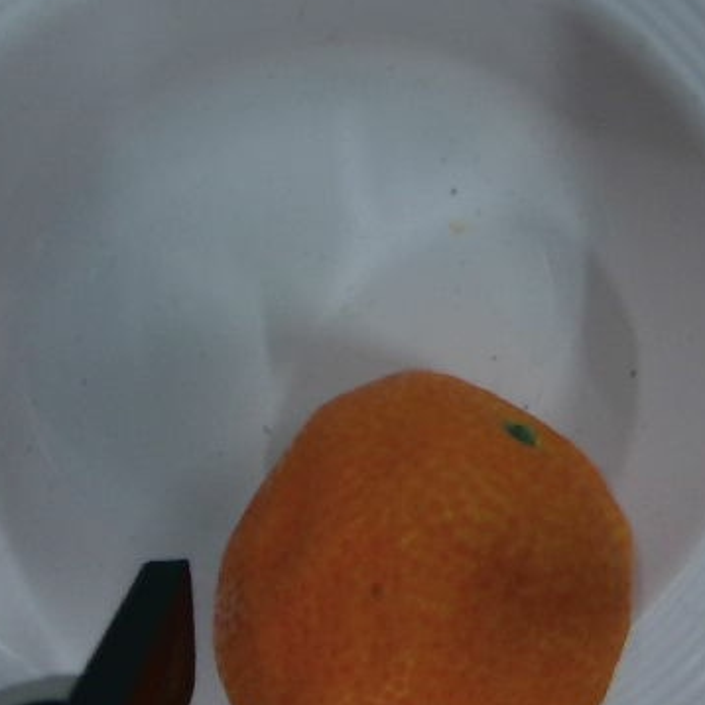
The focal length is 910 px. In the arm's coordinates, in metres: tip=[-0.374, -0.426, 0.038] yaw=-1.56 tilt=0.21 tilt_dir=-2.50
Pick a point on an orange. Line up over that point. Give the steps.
Orange: at (428, 566)
Spot straight below the gripper: (462, 583)
Gap right in the image ~ -0.008 m
Gap up in the image ~ 0.016 m
Image right, in the arm's axes = (cos(yaw), sin(yaw)) = (cos(-1.56), sin(-1.56)) = (0.011, -1.000)
Image up, in the arm's axes = (-sin(yaw), cos(yaw)) = (1.000, 0.011)
Move = gap right * image right + gap up * image up = -0.008 * (0.011, -1.000) + 0.016 * (1.000, 0.011) = (0.016, 0.008) m
Goal = tip + move = (-0.374, -0.426) + (0.016, 0.008) = (-0.358, -0.418) m
Distance to move = sqrt(0.016**2 + 0.008**2) = 0.018 m
Lined up before the move (within 0.02 m)? 0.018 < 0.02, so yes
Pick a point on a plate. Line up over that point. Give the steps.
Plate: at (192, 105)
Spot straight below the gripper: (462, 583)
Gap right in the image ~ -0.043 m
Gap up in the image ~ 0.080 m
Image right, in the arm's axes = (cos(yaw), sin(yaw)) = (cos(-1.56), sin(-1.56)) = (0.011, -1.000)
Image up, in the arm's axes = (-sin(yaw), cos(yaw)) = (1.000, 0.011)
Move = gap right * image right + gap up * image up = -0.043 * (0.011, -1.000) + 0.080 * (1.000, 0.011) = (0.080, 0.044) m
Goal = tip + move = (-0.374, -0.426) + (0.080, 0.044) = (-0.294, -0.382) m
Distance to move = sqrt(0.080**2 + 0.044**2) = 0.091 m
Lined up before the move (within 0.02 m)? 0.091 >= 0.02, so no
